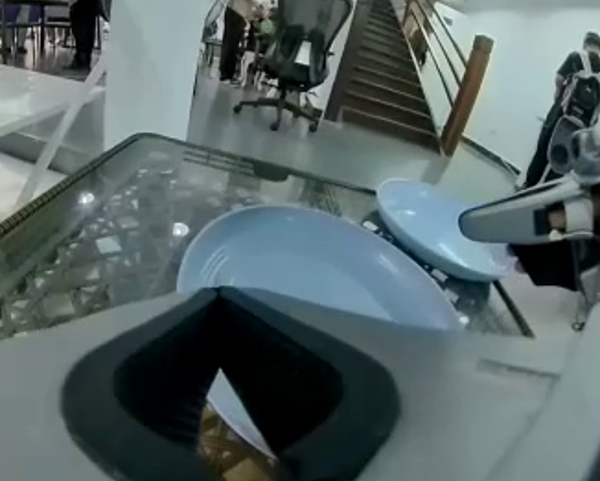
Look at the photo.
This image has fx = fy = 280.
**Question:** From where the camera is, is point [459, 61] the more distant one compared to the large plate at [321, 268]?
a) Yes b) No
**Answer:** a

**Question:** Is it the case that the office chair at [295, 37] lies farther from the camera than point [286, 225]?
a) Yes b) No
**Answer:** a

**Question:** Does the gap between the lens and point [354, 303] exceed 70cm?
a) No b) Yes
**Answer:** a

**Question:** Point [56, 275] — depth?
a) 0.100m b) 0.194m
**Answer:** b

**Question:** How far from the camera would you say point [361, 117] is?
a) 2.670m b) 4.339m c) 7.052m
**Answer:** a

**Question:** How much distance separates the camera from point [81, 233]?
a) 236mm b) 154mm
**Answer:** a

